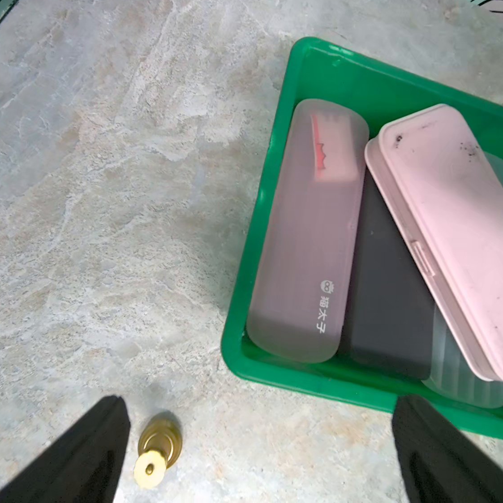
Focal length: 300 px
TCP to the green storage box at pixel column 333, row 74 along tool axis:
23.6 centimetres
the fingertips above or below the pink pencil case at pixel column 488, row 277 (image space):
Below
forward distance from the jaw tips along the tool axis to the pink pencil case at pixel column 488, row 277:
12.8 centimetres
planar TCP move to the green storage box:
6.4 centimetres right; 8.7 centimetres up
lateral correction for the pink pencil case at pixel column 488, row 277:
Right
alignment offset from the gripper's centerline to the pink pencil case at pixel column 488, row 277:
17.2 centimetres right; 4.2 centimetres down
